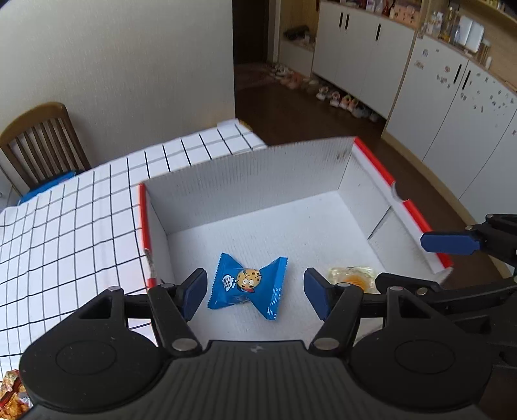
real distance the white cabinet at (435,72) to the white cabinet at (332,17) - 105.2 centimetres
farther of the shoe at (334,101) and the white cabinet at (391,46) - the shoe
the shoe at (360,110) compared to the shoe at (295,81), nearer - the shoe at (360,110)
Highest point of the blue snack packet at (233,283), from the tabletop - 5.1 centimetres
